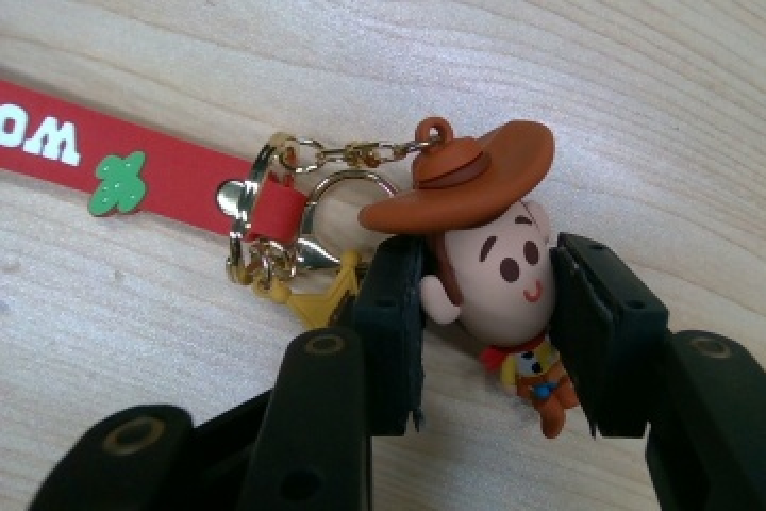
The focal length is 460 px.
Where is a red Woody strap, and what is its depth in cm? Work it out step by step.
Location: (145, 171)
Endpoints: (95, 215), (126, 122)
Apparent size = sqrt((126 - 95)^2 + (215 - 122)^2) = 98 px
Actual size: about 2.0 cm
Distance from the camera = focal length * actual size / apparent size = 460 * 2.0 / 98 = 9.4 cm
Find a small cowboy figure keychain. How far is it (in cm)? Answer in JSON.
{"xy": [484, 228], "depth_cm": 7.8}
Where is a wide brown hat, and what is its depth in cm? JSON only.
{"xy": [477, 175], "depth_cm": 7.6}
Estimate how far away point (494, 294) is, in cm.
7.9
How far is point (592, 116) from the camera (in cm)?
11.8
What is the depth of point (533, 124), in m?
0.080
